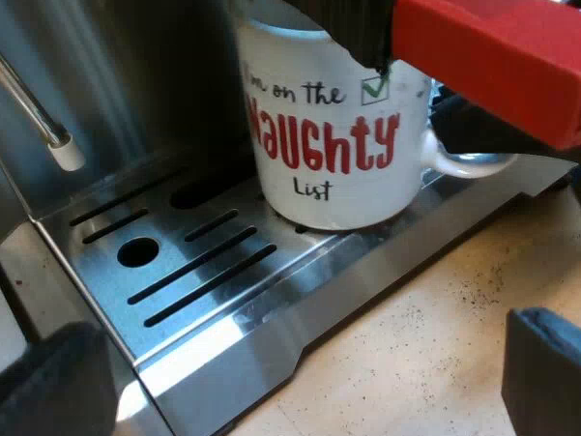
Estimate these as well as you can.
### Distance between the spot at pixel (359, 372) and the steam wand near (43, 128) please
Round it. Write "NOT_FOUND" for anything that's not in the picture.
7 inches

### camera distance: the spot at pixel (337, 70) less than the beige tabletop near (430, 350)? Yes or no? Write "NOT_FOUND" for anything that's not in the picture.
yes

